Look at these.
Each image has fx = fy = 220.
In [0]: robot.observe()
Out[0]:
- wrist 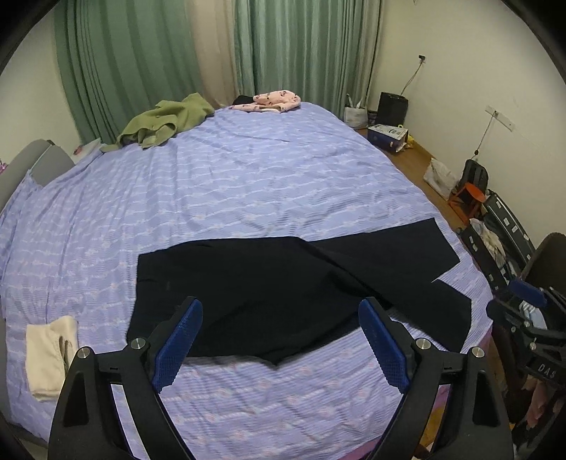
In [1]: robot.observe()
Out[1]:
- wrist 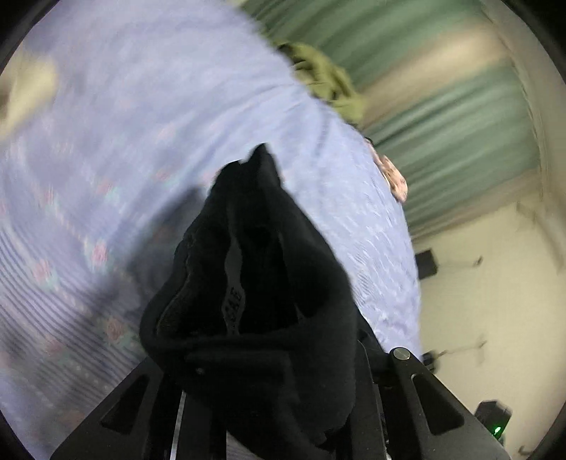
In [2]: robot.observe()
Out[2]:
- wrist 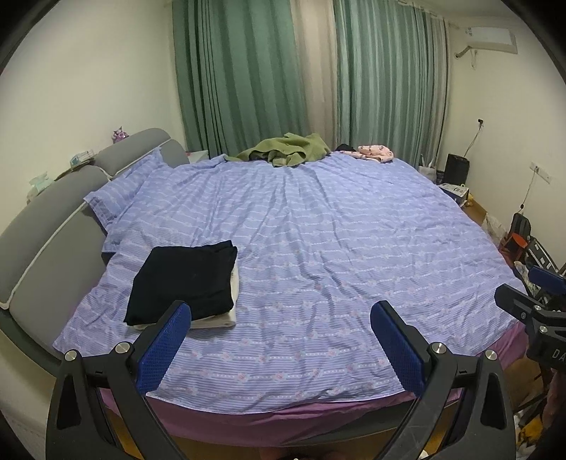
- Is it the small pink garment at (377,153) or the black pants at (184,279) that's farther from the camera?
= small pink garment
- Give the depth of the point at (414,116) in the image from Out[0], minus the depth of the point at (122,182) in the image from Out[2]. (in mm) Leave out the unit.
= 979
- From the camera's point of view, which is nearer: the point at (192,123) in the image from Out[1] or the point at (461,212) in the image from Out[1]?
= point at (192,123) in the image from Out[1]
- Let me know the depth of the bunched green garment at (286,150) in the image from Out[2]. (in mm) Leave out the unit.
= 1443
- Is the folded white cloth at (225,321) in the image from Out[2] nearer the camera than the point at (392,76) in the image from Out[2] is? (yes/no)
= yes
